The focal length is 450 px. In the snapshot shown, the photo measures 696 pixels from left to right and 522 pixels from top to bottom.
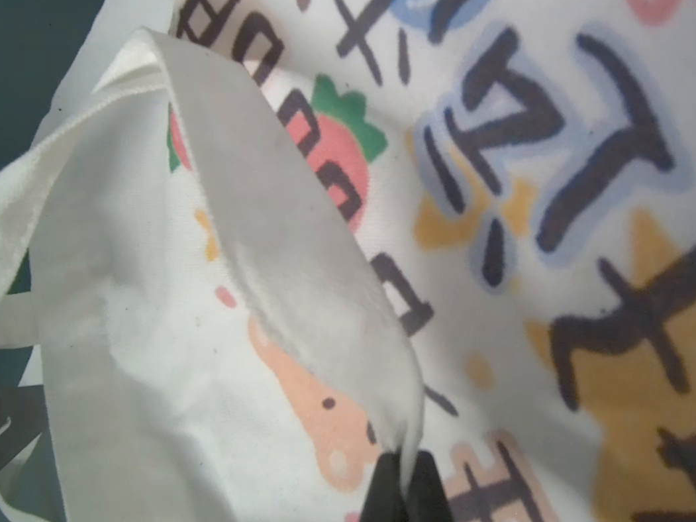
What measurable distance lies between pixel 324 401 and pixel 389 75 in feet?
0.312

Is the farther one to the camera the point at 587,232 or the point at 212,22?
the point at 212,22

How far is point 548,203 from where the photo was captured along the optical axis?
9.4 cm

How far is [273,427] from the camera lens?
162 millimetres

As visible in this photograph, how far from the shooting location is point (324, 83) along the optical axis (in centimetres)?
12.4

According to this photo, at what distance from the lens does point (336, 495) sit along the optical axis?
0.148 meters

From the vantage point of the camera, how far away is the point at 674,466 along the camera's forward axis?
8.7 cm

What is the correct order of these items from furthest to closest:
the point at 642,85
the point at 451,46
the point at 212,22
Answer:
the point at 212,22, the point at 451,46, the point at 642,85

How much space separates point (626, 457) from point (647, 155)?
0.059m

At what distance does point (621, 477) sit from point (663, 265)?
0.044 metres

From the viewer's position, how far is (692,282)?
0.260ft

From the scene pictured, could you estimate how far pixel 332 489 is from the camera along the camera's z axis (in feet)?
0.487

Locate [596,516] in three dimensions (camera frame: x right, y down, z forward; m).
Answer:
(0.056, 0.053, 0.098)

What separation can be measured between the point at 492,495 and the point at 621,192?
3.04 inches

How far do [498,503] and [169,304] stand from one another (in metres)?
0.135

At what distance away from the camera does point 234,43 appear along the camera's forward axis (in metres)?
0.143

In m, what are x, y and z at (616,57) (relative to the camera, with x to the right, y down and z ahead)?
(0.053, -0.037, 0.080)

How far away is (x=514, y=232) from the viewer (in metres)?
0.100

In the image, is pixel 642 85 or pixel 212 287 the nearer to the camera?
pixel 642 85

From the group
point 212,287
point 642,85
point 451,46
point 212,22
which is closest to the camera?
point 642,85

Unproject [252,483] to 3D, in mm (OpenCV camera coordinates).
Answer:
(-33, 74, 170)

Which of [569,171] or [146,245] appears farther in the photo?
[146,245]

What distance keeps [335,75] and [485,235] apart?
2.29 inches
